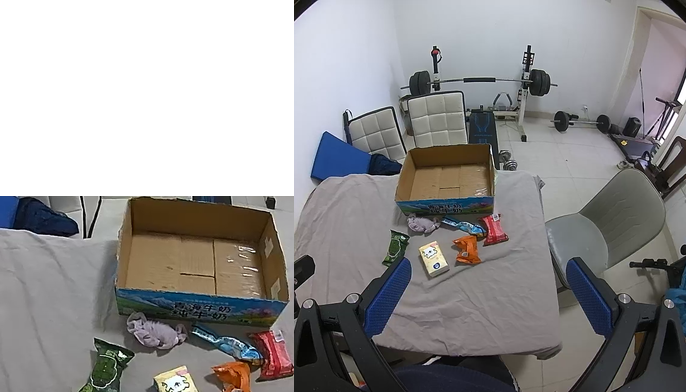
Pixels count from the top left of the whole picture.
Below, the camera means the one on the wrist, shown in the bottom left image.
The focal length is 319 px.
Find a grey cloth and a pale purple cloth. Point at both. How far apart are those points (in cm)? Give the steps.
Grey cloth: pixel (1, 352), depth ≈ 59.1 cm
Pale purple cloth: pixel (156, 332), depth ≈ 57.5 cm
Offset across the image ≈ 30.3 cm
Depth offset = 59.1 - 57.5 = 1.6 cm
Distance = sqrt(offset across the image^2 + depth offset^2) = sqrt(30.3^2 + 1.6^2) = 30.3 cm
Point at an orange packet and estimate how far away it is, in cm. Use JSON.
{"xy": [234, 385], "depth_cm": 53.2}
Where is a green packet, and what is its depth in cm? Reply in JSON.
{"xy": [104, 376], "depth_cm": 54.0}
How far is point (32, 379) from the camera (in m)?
0.56
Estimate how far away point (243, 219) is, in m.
0.65
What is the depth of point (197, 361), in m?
0.58
